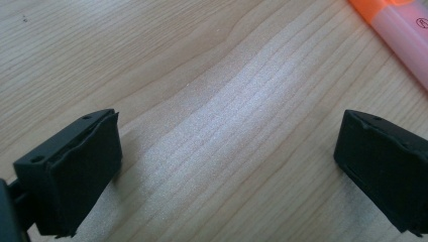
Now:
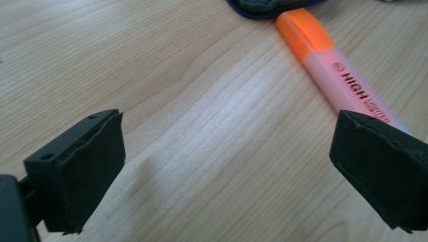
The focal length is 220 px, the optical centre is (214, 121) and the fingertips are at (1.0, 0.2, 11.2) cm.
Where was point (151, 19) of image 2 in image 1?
out of view
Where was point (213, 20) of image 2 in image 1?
out of view
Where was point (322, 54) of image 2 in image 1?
[400, 10]
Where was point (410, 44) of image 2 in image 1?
out of view
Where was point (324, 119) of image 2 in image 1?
[401, 88]
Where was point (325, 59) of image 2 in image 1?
[405, 15]
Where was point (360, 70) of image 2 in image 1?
out of view
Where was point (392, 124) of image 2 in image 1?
out of view
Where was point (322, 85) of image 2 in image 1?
[396, 48]
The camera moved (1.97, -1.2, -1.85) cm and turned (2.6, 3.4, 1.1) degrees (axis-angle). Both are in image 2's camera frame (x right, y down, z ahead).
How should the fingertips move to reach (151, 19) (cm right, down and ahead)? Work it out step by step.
Same point in image 1: out of view, so can't triangulate
Estimated depth: about 16.4 cm
Right of the camera = (x - centre x) * depth / focal length = (151 - 214) * 16.4 / 220 = -4.7 cm
Down from the camera = (y - centre y) * depth / focal length = (19 - 121) * 16.4 / 220 = -7.6 cm
Offset = (right, down, depth) - fingertips = (-4.7, -7.6, 16.4) - (1.0, 0.2, 11.2) = (-5.7, -7.8, 5.2) cm
Would the fingertips close on that exact spot? no
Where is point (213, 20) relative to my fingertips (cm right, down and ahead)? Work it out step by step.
Same point in image 1: out of view, so can't triangulate
Estimated depth: about 16.7 cm
Right of the camera = (x - centre x) * depth / focal length = (213 - 214) * 16.7 / 220 = -0.1 cm
Down from the camera = (y - centre y) * depth / focal length = (20 - 121) * 16.7 / 220 = -7.7 cm
Offset = (right, down, depth) - fingertips = (-0.1, -7.7, 16.7) - (1.0, 0.2, 11.2) = (-1.1, -7.9, 5.5) cm
Would the fingertips close on that exact spot? no
